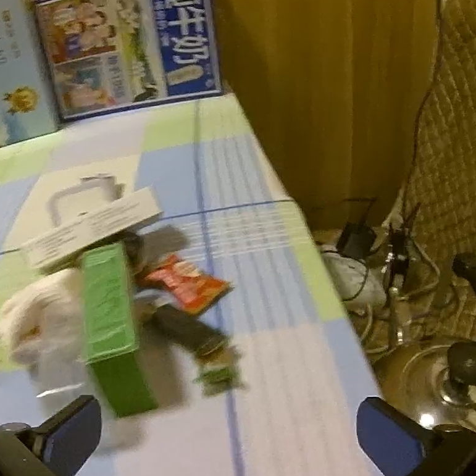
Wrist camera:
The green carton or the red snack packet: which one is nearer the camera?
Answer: The green carton.
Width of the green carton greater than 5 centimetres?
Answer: No.
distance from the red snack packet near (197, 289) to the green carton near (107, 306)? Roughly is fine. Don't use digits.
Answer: Ten centimetres.
